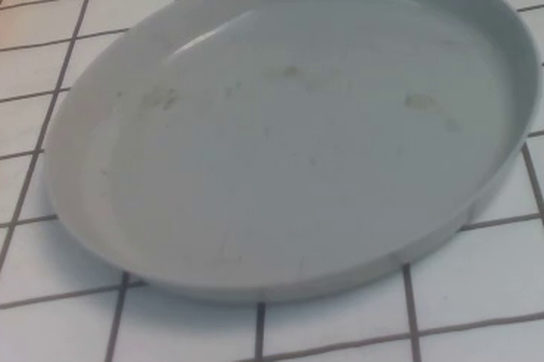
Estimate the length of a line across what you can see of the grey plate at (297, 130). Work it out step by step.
True size ≈ 19.3 cm
Opposite edges: (49, 192), (538, 70)
Size in pixels = √((538 - 49)² + (192 - 70)²) = 504 px
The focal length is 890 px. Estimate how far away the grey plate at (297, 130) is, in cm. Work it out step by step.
Depth = focal length × true size / size in pixels = 890 × 19.3 / 504 = 34.1 cm
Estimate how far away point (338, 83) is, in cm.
38.9
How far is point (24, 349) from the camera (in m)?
0.310
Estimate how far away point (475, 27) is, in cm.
39.4
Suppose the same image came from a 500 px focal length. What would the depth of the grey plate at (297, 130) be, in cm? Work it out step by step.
Depth = focal length × true size / size in pixels = 500 × 19.3 / 504 = 19.1 cm
